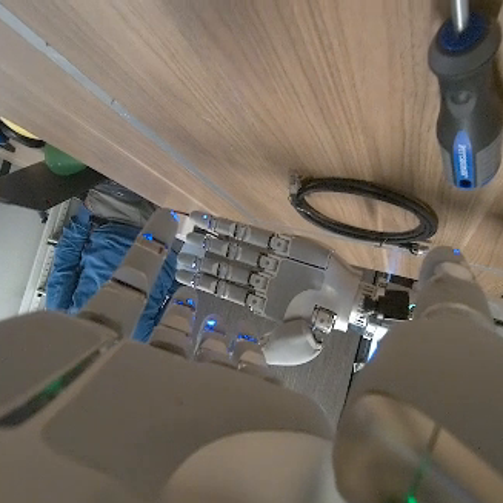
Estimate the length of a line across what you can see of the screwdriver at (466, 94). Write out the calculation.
Actual size ~ 2.9 cm
Opposite edges: (439, 95), (498, 93)
Size in the image = sqrt((498 - 439)**2 + (95 - 93)**2) = 59 px
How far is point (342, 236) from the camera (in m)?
0.490
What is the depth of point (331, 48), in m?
0.189
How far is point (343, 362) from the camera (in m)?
1.575
